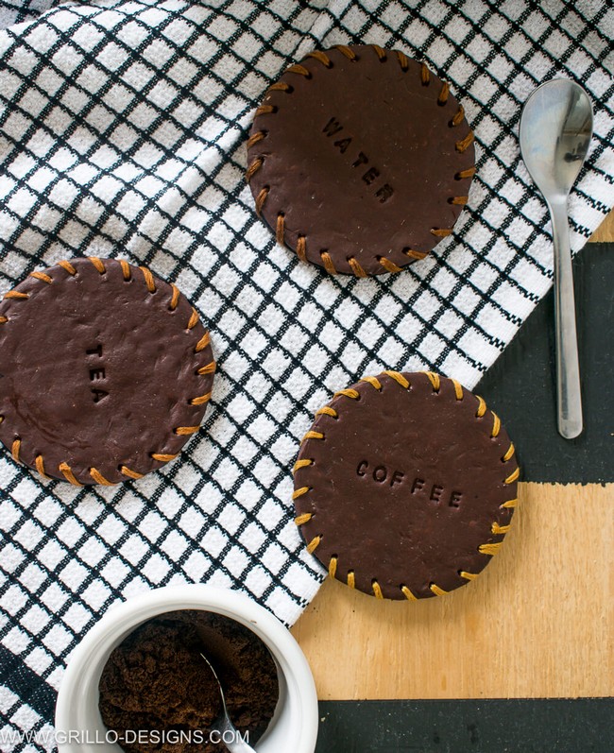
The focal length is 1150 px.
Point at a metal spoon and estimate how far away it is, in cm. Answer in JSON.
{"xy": [554, 180], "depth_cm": 46.4}
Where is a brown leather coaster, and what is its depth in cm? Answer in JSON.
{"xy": [359, 159], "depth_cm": 45.3}
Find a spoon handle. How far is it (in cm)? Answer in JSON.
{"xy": [566, 327], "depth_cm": 46.2}
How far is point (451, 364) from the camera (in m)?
0.461
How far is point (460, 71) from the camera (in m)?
0.467
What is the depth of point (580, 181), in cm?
47.0
